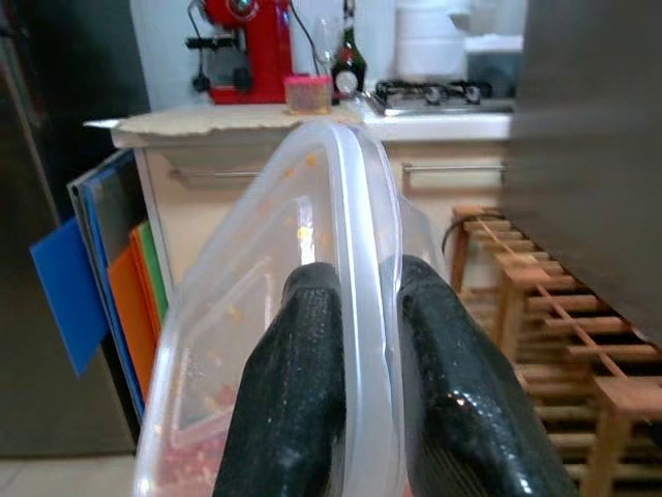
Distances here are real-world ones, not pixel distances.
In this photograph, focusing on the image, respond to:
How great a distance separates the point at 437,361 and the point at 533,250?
0.68 m

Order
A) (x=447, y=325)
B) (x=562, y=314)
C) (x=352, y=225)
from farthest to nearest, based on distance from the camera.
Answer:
(x=562, y=314)
(x=352, y=225)
(x=447, y=325)

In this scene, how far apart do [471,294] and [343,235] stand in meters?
0.85

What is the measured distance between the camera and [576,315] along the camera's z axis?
0.51 m

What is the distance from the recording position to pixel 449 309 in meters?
0.07

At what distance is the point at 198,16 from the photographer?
1129 mm

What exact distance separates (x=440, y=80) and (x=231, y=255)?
3.190ft

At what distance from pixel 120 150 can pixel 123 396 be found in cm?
57.5

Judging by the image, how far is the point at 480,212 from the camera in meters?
0.81

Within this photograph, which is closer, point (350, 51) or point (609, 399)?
point (609, 399)

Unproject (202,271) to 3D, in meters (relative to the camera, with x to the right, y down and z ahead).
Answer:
(-0.070, 0.016, 0.232)

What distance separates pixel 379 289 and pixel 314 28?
1.19 meters

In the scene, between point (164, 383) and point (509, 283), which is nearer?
point (164, 383)

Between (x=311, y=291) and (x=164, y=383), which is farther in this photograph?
(x=164, y=383)

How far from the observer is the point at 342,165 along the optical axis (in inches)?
4.40

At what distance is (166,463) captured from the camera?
0.688 ft

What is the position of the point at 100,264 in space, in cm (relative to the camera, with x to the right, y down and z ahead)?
(-42.0, 4.1, 77.3)

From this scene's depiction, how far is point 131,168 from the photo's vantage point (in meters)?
0.88

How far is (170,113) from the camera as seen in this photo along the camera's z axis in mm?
903

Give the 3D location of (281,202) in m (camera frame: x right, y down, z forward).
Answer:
(-0.019, -0.016, 0.166)

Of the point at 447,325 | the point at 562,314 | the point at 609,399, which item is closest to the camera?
the point at 447,325

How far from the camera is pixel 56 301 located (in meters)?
0.73

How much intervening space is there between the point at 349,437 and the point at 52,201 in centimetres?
90.2
